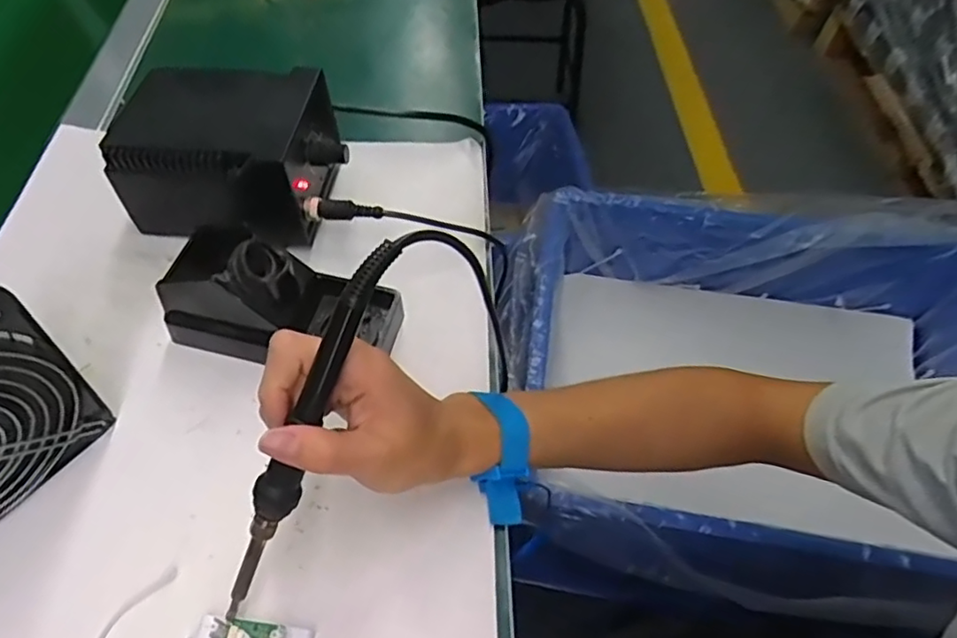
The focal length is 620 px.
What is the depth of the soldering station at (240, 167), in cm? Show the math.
Edges: (101, 153), (349, 153)
Actual size ≈ 19.5 cm
Apparent size = 349 - 101 = 248 px
Distance = focal length · actual size / apparent size = 620 · 19.5 / 248 = 48.8 cm
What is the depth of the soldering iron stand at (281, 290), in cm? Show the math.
Edges: (158, 281), (396, 340)
Actual size ≈ 16.3 cm
Apparent size = √((396 - 158)² + (340 - 281)²) = 245 px
Distance = focal length · actual size / apparent size = 620 · 16.3 / 245 = 41.2 cm
